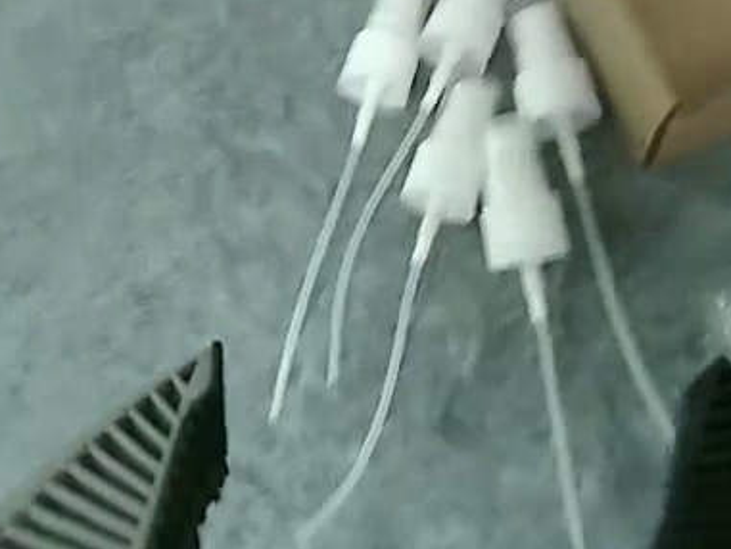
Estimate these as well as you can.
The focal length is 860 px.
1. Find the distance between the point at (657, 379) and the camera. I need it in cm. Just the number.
25.2
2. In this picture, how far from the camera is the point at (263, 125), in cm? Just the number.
29.1
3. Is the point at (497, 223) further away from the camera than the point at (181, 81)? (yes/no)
no
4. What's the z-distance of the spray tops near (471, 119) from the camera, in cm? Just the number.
26.8
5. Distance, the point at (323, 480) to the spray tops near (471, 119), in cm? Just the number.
12.1
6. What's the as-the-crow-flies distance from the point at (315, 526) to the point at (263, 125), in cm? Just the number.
13.2
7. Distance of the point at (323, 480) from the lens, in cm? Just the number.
26.9
